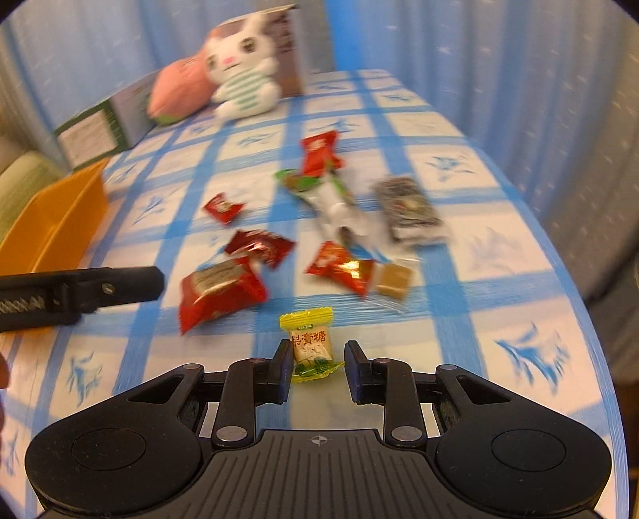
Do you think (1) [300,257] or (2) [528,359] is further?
(1) [300,257]

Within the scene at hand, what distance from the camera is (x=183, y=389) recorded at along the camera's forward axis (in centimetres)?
7.4

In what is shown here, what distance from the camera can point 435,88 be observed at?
0.594 m

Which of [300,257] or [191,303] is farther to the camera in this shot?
[300,257]

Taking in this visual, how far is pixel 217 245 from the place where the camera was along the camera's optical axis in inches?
10.41

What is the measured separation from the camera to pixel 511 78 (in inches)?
19.51

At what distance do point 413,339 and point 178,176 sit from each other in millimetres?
355

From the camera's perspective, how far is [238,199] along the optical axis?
0.997 ft

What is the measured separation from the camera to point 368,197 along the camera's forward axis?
275 millimetres

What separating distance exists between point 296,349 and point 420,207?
15.6cm

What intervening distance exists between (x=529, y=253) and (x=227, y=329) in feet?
0.823

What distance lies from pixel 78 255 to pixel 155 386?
1.095ft

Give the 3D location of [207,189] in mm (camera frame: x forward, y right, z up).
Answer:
(327, -132, 104)

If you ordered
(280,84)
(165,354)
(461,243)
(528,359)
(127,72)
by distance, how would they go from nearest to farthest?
(528,359) < (165,354) < (461,243) < (280,84) < (127,72)

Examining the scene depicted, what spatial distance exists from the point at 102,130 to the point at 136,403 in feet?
2.116

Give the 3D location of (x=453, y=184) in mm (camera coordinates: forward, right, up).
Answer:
(273, 138, 94)

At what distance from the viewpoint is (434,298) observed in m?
0.199

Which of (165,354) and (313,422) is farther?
(165,354)

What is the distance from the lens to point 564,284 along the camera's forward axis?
0.598ft

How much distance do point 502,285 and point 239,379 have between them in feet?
0.654

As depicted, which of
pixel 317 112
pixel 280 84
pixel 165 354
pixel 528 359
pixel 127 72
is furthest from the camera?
pixel 127 72

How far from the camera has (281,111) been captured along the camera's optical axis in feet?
1.465

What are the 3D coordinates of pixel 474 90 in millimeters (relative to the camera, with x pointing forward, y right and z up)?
(549, 378, 451)
